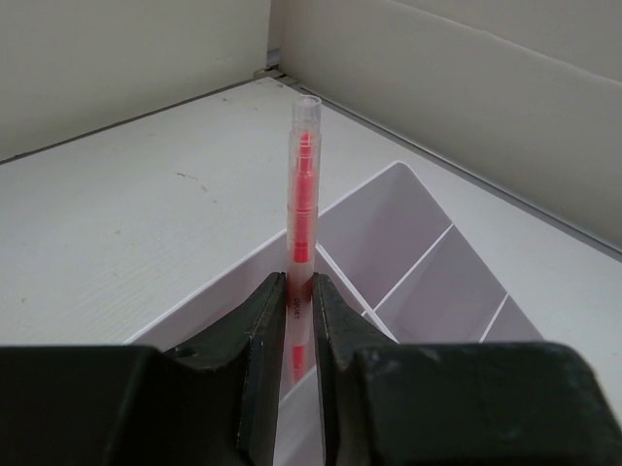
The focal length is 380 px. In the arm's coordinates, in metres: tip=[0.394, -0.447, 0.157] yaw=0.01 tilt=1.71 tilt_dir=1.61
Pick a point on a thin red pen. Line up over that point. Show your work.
Thin red pen: at (303, 194)
Going straight down, the gripper lands at: (298, 279)
Error right in the picture ≈ -0.005 m
Error up in the picture ≈ -0.004 m
Picture right, in the arm's axes = (cos(yaw), sin(yaw)) = (cos(0.01), sin(0.01)) = (1.000, 0.010)
Picture up, in the arm's axes = (-sin(yaw), cos(yaw)) = (-0.010, 1.000)
Move = error right × picture right + error up × picture up = -0.005 × (1.000, 0.010) + (-0.004) × (-0.010, 1.000) = (-0.005, -0.004) m
New position = tip + move = (0.394, -0.447) + (-0.005, -0.004) = (0.389, -0.451) m
Distance to move = √((-0.005)² + (-0.004)²) = 0.006 m
Already lined up (within 0.02 m)? 0.006 < 0.02, so yes
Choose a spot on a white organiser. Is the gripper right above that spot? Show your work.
White organiser: at (428, 282)
Going straight down, the gripper lands at: (298, 279)
Error right in the picture ≈ 0.097 m
Error up in the picture ≈ 0.071 m
Picture right, in the arm's axes = (cos(yaw), sin(yaw)) = (cos(0.01), sin(0.01)) = (1.000, 0.010)
Picture up, in the arm's axes = (-sin(yaw), cos(yaw)) = (-0.010, 1.000)
Move = error right × picture right + error up × picture up = 0.097 × (1.000, 0.010) + 0.071 × (-0.010, 1.000) = (0.096, 0.072) m
New position = tip + move = (0.394, -0.447) + (0.096, 0.072) = (0.490, -0.375) m
Distance to move = √(0.096² + 0.072²) = 0.120 m
Lined up (within 0.02 m)? 0.120 ≥ 0.02, so no
